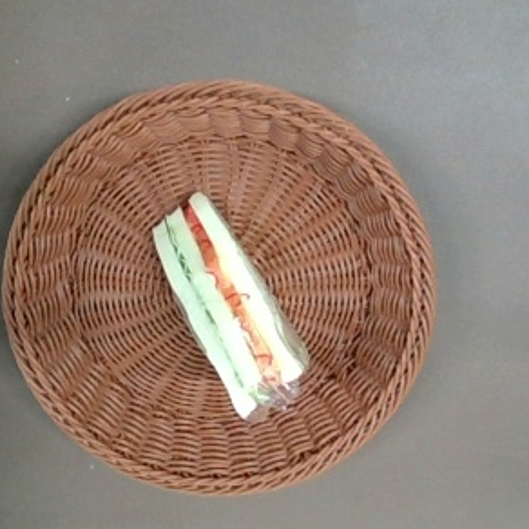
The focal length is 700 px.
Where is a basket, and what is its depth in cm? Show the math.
Pixel: (73, 357)
Edges: (2, 288), (435, 288)
Apparent size = 435 − 2 = 433 px
Physical size ≈ 29.1 cm
Depth = focal length × physical size / apparent size = 700 × 29.1 / 433 = 47.0 cm
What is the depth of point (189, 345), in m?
0.527
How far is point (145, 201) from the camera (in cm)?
49.9
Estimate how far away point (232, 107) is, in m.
0.441
